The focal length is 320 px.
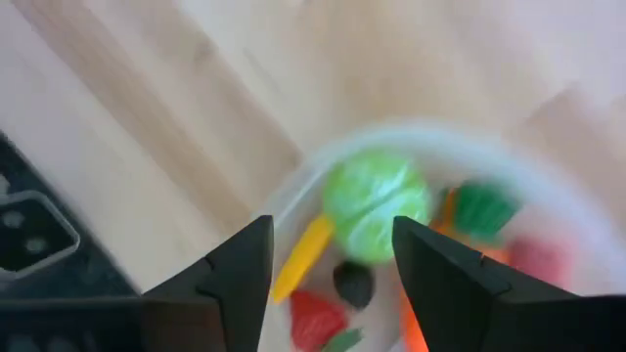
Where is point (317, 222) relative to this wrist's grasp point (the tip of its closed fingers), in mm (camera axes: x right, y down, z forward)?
(-8, 5, 58)

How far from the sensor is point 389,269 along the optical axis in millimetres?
182

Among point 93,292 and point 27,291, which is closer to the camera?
point 27,291

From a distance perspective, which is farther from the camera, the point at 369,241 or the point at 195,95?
the point at 195,95

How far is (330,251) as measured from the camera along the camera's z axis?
18.5 cm

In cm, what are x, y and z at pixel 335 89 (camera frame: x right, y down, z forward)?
(1.3, -5.1, 18.4)

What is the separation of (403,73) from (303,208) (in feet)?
0.32

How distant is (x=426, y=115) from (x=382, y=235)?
0.08m

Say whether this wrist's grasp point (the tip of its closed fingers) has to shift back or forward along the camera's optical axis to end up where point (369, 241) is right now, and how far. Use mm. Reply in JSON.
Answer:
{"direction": "forward", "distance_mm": 41}

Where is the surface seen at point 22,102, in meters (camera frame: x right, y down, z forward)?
(-0.183, -0.047, 0.198)

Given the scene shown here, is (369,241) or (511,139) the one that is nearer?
(369,241)

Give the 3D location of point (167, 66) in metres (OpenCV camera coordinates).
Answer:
(-0.086, -0.066, 0.188)

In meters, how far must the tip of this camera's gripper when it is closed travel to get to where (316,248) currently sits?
0.07

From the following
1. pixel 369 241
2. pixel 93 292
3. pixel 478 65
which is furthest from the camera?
pixel 93 292

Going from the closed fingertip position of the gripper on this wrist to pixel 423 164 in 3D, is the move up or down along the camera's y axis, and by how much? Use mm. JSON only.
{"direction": "up", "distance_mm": 25}

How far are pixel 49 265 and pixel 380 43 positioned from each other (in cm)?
23.0

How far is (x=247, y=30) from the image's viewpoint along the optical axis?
181 millimetres

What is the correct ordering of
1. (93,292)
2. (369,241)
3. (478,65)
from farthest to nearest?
(93,292)
(478,65)
(369,241)

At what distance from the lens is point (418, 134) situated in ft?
0.58

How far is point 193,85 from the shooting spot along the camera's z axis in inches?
7.46

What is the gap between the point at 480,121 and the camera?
18.3cm

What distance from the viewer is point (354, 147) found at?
189mm

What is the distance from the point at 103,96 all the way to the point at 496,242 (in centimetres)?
24.0

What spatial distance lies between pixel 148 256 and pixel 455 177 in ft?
0.66

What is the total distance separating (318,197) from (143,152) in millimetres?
115

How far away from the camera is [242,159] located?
0.20m

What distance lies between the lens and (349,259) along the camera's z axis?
7.25 inches
